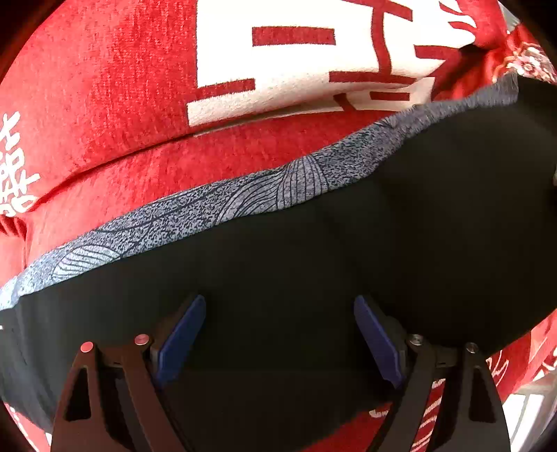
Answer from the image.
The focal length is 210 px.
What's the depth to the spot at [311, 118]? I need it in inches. The spot at [311, 118] sits about 7.4 inches away.
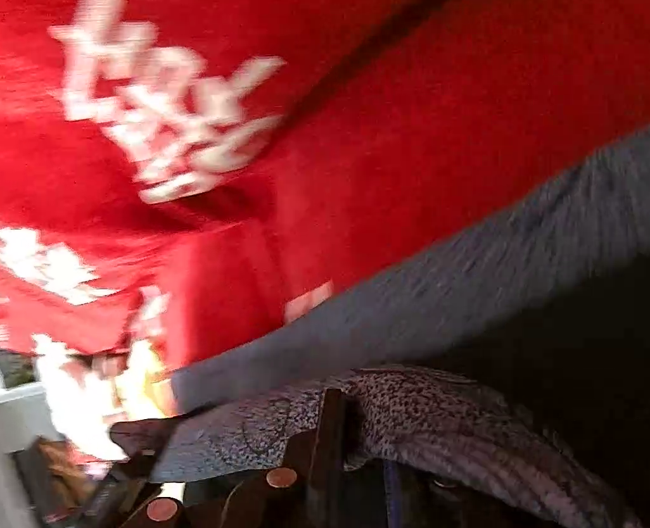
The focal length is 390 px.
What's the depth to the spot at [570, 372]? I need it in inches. The spot at [570, 372] sits about 3.6 inches away.
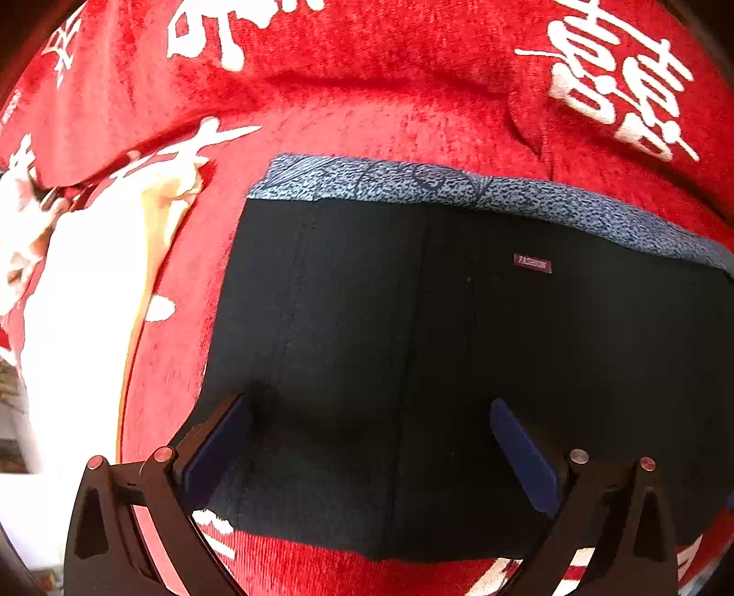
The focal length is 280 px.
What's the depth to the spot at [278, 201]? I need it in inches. The spot at [278, 201] sits about 5.2 inches away.
